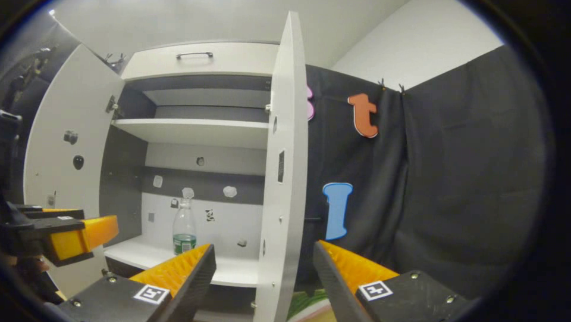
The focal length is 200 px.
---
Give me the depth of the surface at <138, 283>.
Estimated at 5.6 centimetres.

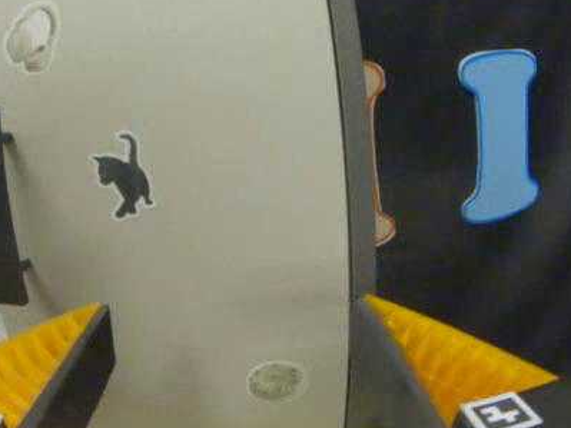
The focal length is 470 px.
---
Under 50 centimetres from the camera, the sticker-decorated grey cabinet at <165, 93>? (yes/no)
Yes

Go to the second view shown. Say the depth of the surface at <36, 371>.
About 10.7 centimetres.

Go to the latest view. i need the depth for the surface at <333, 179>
The camera is 27.7 centimetres from the surface at <333, 179>.

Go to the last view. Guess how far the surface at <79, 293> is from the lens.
It's about 29.2 centimetres away.

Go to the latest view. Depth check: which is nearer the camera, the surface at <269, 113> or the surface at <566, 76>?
Looks like the surface at <269, 113>.

